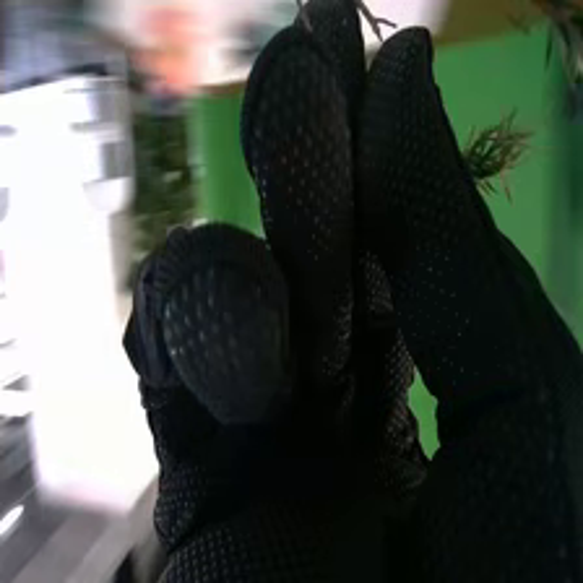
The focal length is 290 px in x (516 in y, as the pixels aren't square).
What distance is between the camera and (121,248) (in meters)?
2.55

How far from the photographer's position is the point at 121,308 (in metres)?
2.59

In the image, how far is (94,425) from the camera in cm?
275.8

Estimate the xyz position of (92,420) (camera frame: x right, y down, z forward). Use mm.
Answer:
(-1908, 696, 2755)

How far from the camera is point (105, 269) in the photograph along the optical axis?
254.0 cm

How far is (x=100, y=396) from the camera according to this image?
8.902 ft

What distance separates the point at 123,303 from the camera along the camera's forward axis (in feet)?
8.51

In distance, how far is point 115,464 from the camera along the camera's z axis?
9.140 ft

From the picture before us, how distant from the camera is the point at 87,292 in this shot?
2.59 meters

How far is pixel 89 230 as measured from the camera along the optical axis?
8.197ft
